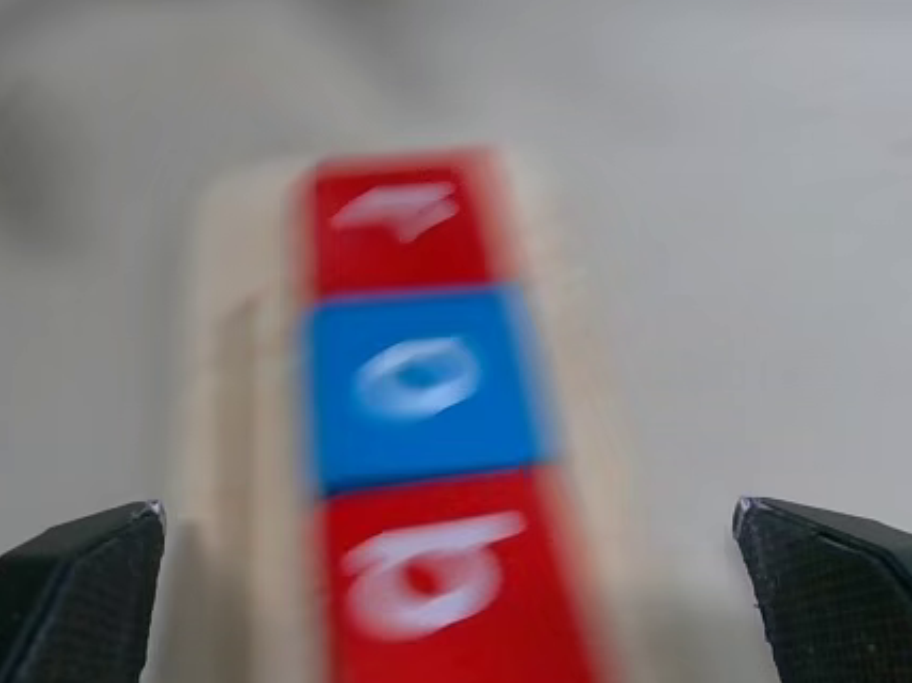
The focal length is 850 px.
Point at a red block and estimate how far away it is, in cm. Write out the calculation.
Location: (456, 626)
Opposite edges: (329, 629), (573, 589)
Size in the image = sqrt((573 - 329)^2 + (629 - 589)^2) = 247 px
Real size: about 2.8 cm
Depth = focal length * real size / size in the image = 850 * 2.8 / 247 = 9.6 cm
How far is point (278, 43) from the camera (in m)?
0.180
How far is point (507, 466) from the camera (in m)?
0.107
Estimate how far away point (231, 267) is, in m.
0.139
